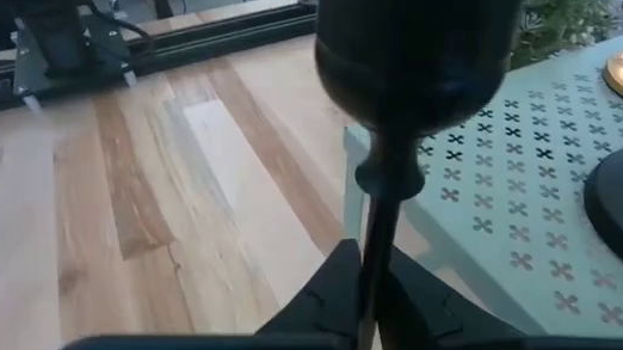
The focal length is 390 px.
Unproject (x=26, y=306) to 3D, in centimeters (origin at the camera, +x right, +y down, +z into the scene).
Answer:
(-19.1, 8.8, 26.4)

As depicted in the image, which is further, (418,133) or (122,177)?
(122,177)

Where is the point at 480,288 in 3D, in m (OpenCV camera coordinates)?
(0.050, 0.034, 0.112)

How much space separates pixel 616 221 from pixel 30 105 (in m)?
0.532

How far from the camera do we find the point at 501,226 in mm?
121

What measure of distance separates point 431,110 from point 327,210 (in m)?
0.249

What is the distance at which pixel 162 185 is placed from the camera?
13.60 inches

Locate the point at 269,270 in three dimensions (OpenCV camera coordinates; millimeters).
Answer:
(-30, 67, 273)

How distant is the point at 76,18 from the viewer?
1.469ft

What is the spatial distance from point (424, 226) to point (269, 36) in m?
0.479

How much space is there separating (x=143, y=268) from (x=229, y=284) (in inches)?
2.61

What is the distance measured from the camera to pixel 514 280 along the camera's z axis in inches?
4.19

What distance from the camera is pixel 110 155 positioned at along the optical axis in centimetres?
38.2

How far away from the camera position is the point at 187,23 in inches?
23.85

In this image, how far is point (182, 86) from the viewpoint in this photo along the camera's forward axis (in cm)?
47.3

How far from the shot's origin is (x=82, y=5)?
453 mm

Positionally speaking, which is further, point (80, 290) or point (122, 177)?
point (122, 177)

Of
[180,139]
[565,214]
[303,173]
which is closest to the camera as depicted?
[565,214]

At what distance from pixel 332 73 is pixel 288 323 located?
0.141ft

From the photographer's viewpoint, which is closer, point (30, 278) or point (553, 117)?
point (553, 117)

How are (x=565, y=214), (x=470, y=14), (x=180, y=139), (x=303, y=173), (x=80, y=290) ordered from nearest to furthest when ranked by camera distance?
(x=470, y=14) → (x=565, y=214) → (x=80, y=290) → (x=303, y=173) → (x=180, y=139)

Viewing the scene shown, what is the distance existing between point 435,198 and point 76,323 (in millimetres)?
244

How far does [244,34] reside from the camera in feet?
1.768
